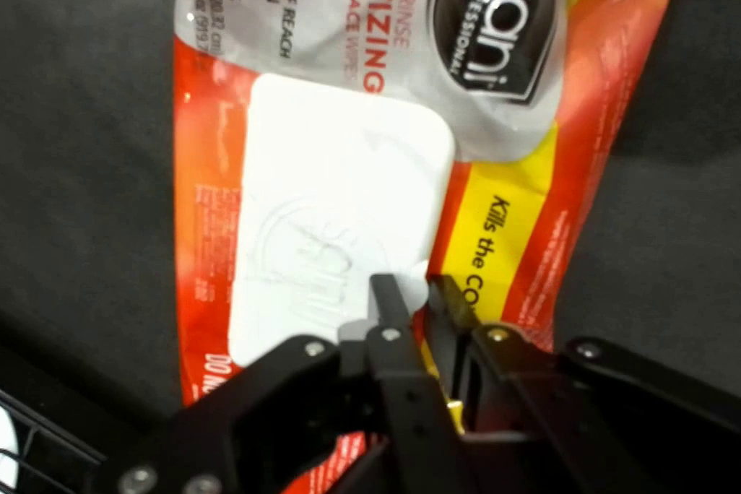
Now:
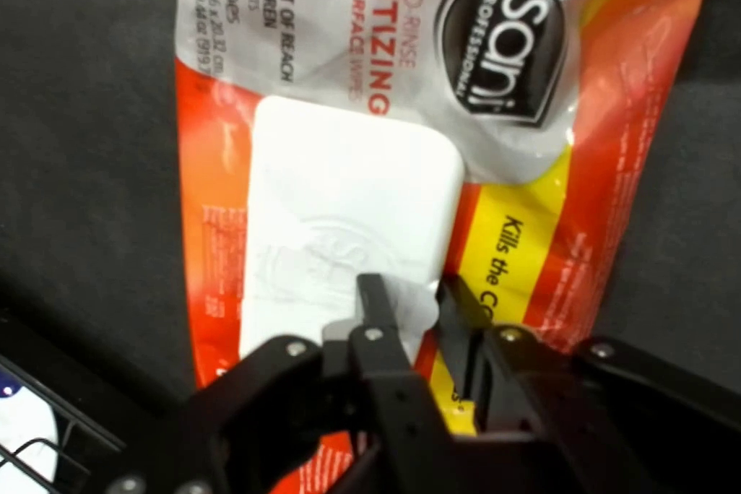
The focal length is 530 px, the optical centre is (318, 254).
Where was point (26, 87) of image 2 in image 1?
out of view
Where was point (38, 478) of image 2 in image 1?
[1, 486]
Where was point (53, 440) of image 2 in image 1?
[12, 449]
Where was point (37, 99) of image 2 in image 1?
out of view
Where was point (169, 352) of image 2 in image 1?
[134, 354]
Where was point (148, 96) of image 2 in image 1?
[110, 92]
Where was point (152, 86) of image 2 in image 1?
[113, 81]
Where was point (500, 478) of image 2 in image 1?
on the gripper
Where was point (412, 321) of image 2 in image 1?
hidden
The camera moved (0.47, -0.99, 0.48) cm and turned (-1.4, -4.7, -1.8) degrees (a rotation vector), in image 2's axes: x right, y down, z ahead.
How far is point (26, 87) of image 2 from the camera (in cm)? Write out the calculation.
In image 1: out of view, so can't triangulate
Depth ~ 24.3 cm
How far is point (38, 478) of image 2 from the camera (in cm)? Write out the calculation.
In image 1: (1, 486)
Lens distortion: small
Corrected for the turn = (1, 486) rotated by (1.4, 4.7, 1.8) degrees = (54, 452)
Shift in y = 452 - 478 = -26 px
Pixels from centre = 452 - 254 = 198 px
Depth = (focal length * move down - pixels from centre * move ahead) / shift = (530 * (-0.99) - 198 * 0.48) / (-26) = (-524.7 - 95.04) / (-26) = -619.74 / (-26) = 23.8 cm
